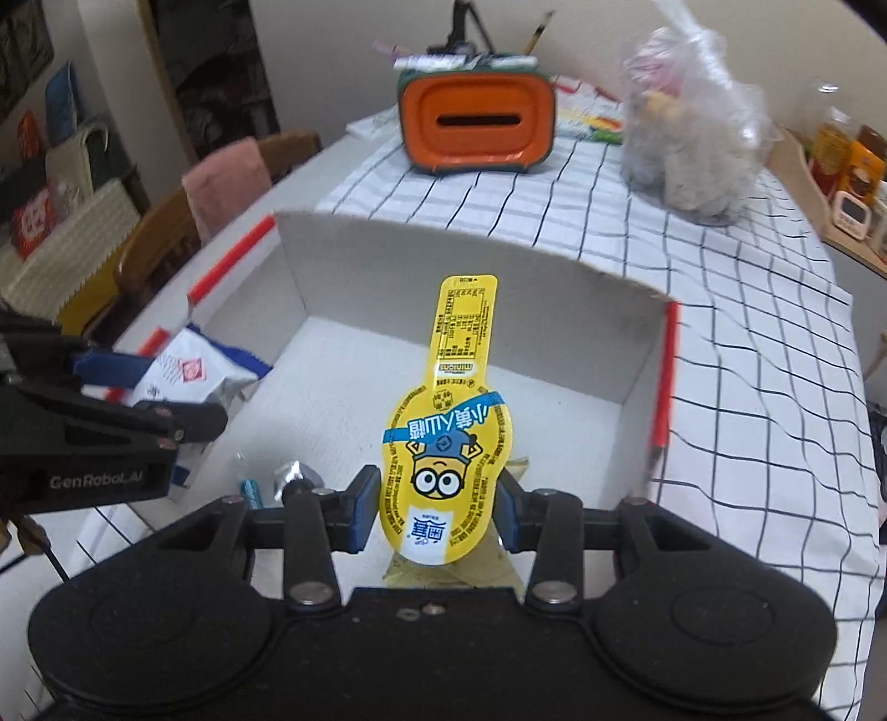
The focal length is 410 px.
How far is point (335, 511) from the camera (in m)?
0.098
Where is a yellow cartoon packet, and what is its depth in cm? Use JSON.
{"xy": [448, 436], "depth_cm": 13.4}
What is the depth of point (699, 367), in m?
0.288
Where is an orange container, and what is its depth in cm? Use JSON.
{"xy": [463, 118], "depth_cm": 42.0}
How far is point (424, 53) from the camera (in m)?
0.699
